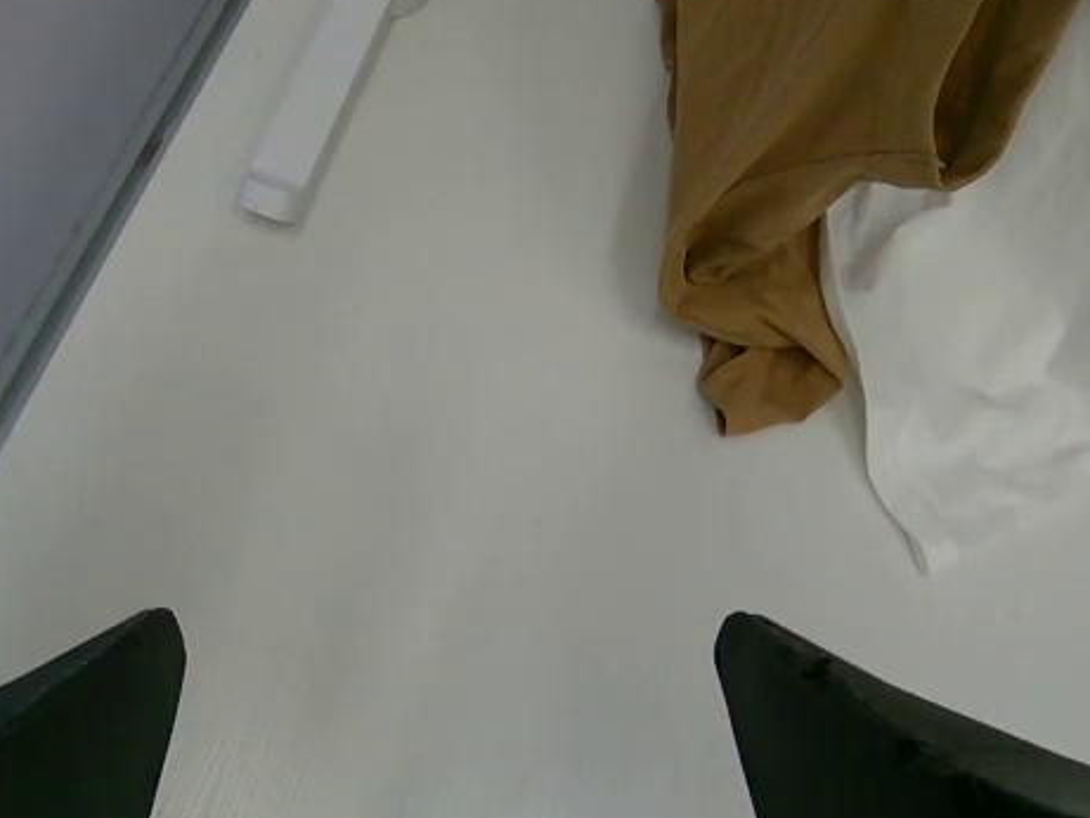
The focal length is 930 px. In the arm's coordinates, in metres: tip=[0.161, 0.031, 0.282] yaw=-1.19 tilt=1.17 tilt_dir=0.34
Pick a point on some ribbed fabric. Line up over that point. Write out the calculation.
Ribbed fabric: at (831, 65)
Where the gripper would land: (405, 747)
Gap right in the image ~ 0.143 m
Gap up in the image ~ 0.236 m
Image right, in the arm's axes = (cos(yaw), sin(yaw)) = (cos(-1.19), sin(-1.19)) = (0.372, -0.928)
Image up, in the arm's axes = (-sin(yaw), cos(yaw)) = (0.928, 0.372)
Move = gap right * image right + gap up * image up = 0.143 * (0.372, -0.928) + 0.236 * (0.928, 0.372) = (0.272, -0.045) m
Target = tip + move = (0.161, 0.031) + (0.272, -0.045) = (0.433, -0.014) m
Distance to move = sqrt(0.272**2 + (-0.045)**2) = 0.276 m
Already lined up (within 0.02 m)? 0.276 >= 0.02, so no
